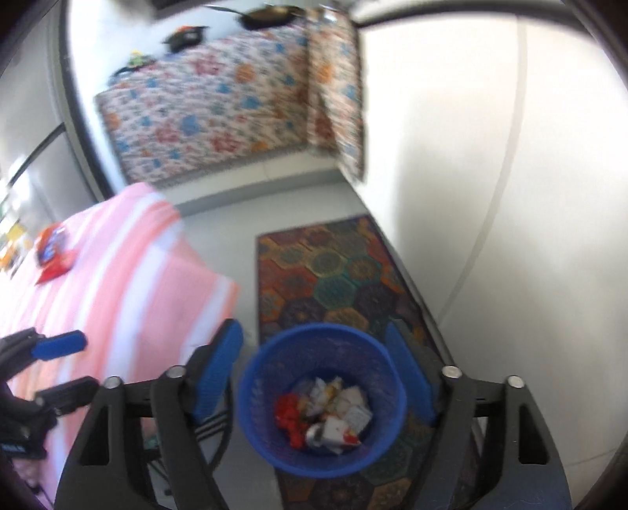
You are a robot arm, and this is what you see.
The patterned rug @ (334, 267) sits 0.818 m from the camera.
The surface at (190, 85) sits 0.678 m from the camera.
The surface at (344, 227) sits 0.955 m from the camera.
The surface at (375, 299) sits 0.717 m from the camera.
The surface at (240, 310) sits 0.719 m from the camera.
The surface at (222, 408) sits 0.476 m from the camera.
